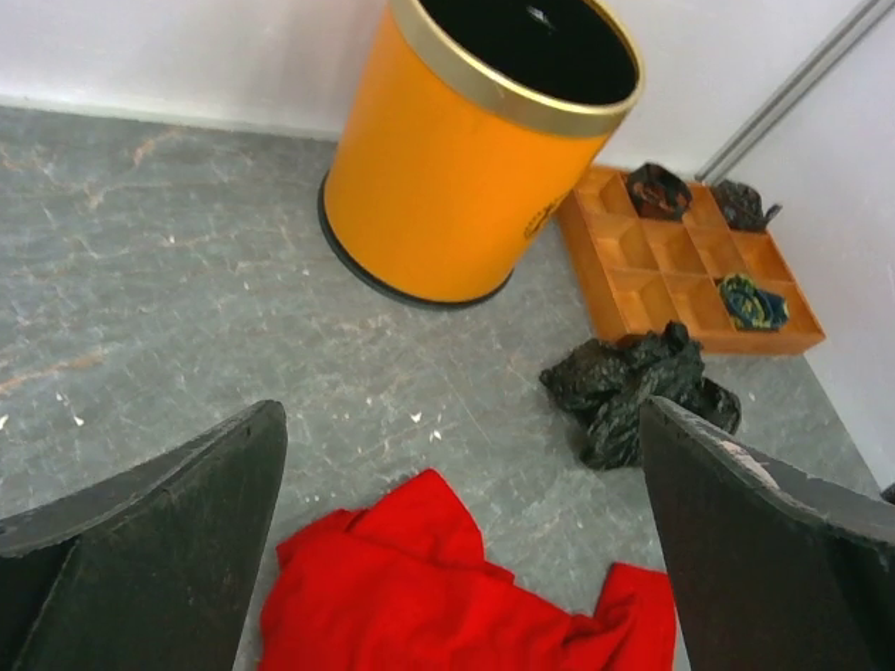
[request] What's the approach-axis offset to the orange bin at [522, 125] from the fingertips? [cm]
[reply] Estimated 31.8 cm.
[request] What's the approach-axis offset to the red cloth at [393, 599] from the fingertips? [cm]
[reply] Estimated 5.1 cm.
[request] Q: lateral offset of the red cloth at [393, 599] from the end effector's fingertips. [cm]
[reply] 5.1 cm to the left to line up with the red cloth at [393, 599].
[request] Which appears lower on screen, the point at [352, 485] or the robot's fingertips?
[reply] In the camera image, the point at [352, 485] appears lower than the robot's fingertips.
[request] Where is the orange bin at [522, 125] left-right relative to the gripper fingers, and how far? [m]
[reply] From here, 0.044 m to the right.
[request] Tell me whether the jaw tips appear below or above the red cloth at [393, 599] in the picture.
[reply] In the picture, the jaw tips are above the red cloth at [393, 599].
